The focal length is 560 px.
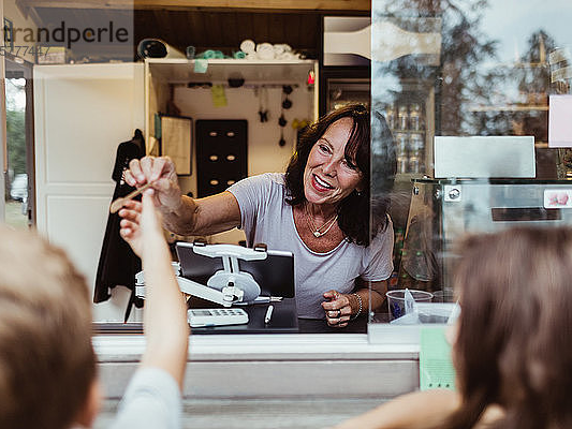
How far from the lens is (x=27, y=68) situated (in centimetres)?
338

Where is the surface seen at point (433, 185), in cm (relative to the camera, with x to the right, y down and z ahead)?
(36, -7, 136)

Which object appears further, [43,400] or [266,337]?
[266,337]

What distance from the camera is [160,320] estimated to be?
83 cm

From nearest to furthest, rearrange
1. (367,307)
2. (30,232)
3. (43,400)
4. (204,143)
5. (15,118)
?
(43,400) < (30,232) < (367,307) < (15,118) < (204,143)

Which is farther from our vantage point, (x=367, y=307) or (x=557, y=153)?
(x=367, y=307)

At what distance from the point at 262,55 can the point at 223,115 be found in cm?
81

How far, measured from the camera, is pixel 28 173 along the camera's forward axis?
348 cm

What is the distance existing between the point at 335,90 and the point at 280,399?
2.67 meters

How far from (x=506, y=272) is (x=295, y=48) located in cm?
373

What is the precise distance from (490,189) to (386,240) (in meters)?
0.28

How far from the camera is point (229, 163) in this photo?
424 cm

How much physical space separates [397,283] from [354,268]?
51cm

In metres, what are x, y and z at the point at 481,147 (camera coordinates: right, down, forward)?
(0.45, -0.16, 1.30)

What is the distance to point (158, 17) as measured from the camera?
3608 mm

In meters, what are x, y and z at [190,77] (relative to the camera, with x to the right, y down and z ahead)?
(-0.69, -0.99, 4.08)

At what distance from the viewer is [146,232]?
88cm

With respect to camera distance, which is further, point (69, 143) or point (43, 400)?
point (69, 143)

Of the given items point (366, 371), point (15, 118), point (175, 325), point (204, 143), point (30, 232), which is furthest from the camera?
point (204, 143)

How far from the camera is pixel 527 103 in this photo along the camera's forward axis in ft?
4.34

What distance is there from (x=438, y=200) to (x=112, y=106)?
8.61 ft

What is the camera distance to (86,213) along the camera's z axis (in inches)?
137

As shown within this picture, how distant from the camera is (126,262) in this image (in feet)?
10.9
